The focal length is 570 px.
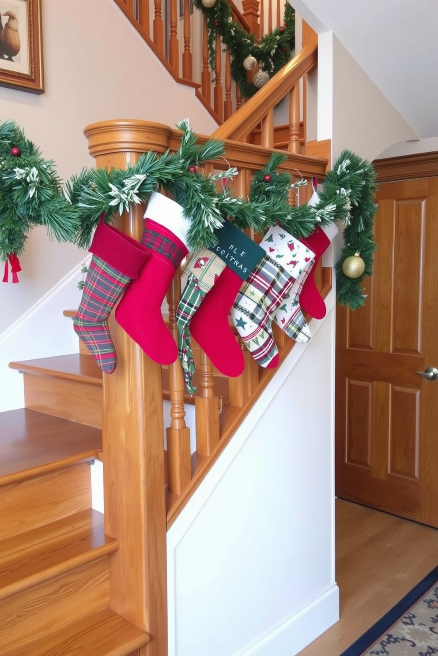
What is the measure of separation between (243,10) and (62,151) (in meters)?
2.17

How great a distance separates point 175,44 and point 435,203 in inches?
66.9

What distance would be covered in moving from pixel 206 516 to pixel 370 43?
177 centimetres

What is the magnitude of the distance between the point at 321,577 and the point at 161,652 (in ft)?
2.79

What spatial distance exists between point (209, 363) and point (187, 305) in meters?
0.24

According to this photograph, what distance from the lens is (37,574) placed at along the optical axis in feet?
4.81

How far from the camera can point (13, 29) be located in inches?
96.8

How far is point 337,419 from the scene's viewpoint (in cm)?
351

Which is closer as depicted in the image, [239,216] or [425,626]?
[239,216]

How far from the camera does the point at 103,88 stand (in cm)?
283

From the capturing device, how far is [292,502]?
81.8 inches

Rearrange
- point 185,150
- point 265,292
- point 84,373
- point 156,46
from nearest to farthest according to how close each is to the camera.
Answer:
point 185,150 → point 265,292 → point 84,373 → point 156,46

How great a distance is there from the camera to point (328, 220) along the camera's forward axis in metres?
1.84

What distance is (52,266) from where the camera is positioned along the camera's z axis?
259 cm

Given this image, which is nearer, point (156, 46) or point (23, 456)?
point (23, 456)

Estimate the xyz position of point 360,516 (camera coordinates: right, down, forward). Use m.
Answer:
(0.82, 1.09, 3.30)

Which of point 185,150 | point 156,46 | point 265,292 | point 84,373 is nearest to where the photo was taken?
point 185,150

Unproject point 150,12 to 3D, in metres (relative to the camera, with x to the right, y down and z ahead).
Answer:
(-0.41, -1.91, 3.43)

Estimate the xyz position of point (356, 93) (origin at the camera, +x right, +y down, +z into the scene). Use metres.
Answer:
(0.53, -0.90, 2.19)

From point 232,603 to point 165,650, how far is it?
0.29 meters

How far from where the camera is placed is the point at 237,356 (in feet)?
5.38

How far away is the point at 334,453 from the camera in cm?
228

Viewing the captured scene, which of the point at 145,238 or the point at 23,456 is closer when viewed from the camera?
the point at 145,238
